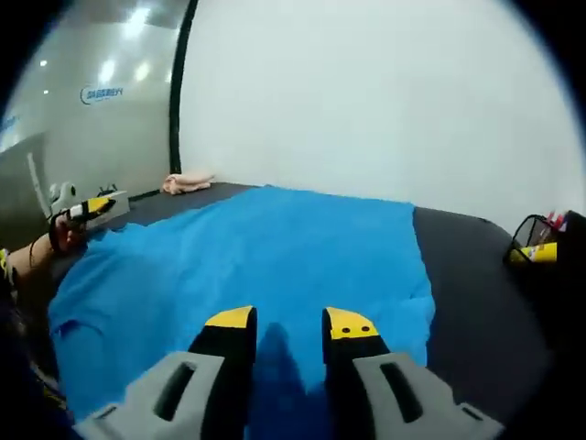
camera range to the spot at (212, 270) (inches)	8.0
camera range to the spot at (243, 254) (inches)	9.5
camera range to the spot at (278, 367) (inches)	4.0
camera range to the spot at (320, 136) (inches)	21.4
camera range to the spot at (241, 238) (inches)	11.1
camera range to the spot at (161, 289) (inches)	6.4
